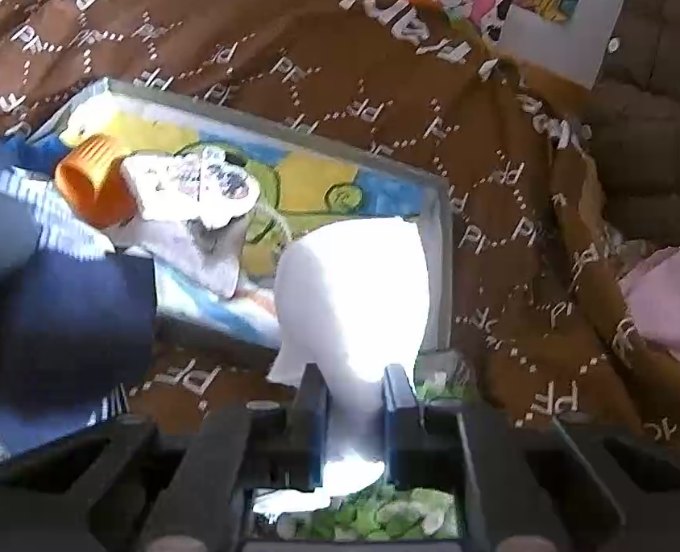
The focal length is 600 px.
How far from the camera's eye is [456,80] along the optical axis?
620 millimetres

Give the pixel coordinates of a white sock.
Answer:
[358,286]

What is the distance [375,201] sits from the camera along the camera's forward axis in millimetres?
543

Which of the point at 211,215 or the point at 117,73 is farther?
the point at 117,73

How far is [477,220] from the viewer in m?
0.545

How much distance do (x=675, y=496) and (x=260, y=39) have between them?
61.5 centimetres

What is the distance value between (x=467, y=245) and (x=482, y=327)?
0.090m

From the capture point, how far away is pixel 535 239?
54.2 cm

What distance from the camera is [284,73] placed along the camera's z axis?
59.9 cm

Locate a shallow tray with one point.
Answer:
(439,199)

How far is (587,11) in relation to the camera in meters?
0.939

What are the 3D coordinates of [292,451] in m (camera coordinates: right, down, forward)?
(-0.007, 0.028, 0.091)

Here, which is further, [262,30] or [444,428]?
[262,30]

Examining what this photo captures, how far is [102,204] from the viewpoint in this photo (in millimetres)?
386

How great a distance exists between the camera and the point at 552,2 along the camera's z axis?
3.104ft

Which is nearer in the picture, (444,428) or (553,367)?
(444,428)

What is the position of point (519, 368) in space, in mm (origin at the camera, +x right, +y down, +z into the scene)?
(124, 66, 400)

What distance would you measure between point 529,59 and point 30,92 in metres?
0.837
